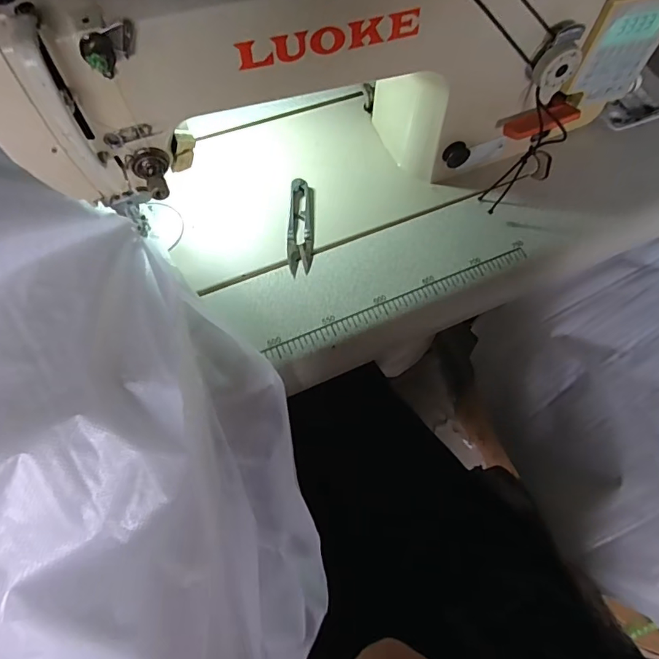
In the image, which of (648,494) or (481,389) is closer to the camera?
(648,494)

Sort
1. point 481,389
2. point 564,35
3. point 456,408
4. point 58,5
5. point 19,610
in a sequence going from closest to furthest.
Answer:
point 58,5 → point 564,35 → point 19,610 → point 481,389 → point 456,408

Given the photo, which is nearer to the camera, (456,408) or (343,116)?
(343,116)

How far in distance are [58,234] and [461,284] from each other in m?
0.359

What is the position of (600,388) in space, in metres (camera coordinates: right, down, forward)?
(0.345, 0.073, 0.587)

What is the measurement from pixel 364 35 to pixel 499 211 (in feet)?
0.782

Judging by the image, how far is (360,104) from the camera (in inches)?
21.05

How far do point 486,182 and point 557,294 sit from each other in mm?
222

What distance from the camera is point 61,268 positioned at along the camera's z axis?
1.369 ft

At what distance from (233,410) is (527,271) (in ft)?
0.991

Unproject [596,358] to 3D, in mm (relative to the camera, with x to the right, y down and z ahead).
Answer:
(346, 36, 597)

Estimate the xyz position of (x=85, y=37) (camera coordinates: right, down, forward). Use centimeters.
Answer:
(-13.0, -15.8, 25.5)

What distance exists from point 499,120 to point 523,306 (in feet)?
0.960

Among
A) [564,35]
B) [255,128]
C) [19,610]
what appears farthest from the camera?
[255,128]

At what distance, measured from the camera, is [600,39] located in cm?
37.5

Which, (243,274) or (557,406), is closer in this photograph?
(243,274)

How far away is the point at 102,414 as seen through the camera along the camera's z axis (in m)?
0.375

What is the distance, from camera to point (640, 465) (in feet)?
1.793

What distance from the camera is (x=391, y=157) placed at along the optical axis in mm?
510

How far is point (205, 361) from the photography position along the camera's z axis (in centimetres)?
40.1

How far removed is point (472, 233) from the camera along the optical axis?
1.514 ft

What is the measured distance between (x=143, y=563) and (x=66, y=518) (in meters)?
0.067

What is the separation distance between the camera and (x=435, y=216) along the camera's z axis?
1.535 ft
